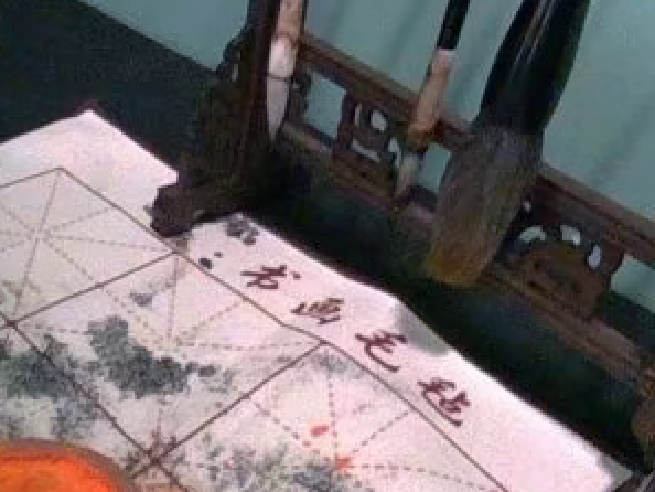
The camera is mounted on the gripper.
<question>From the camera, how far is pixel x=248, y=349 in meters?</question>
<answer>0.383 metres</answer>
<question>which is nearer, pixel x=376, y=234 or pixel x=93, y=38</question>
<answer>Pixel x=376, y=234</answer>
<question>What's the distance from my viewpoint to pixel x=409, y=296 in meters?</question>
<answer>0.435 metres</answer>
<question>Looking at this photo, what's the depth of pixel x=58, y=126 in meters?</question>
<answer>0.518 metres</answer>
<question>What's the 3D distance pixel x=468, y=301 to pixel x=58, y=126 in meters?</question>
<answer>0.264 metres</answer>
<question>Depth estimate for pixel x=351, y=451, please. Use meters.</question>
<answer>0.337 metres</answer>
